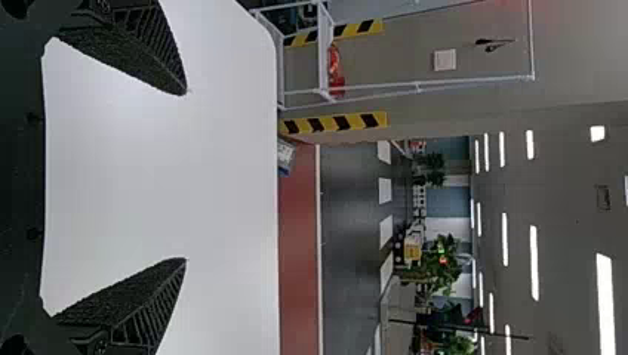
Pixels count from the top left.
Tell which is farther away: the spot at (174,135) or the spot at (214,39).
The spot at (214,39)
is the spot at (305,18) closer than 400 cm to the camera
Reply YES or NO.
YES
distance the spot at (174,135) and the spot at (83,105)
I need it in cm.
10.4 cm
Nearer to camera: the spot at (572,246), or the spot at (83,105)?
The spot at (83,105)
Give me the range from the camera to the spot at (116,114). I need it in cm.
30.7 cm
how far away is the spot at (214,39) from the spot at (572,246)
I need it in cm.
500.9 cm
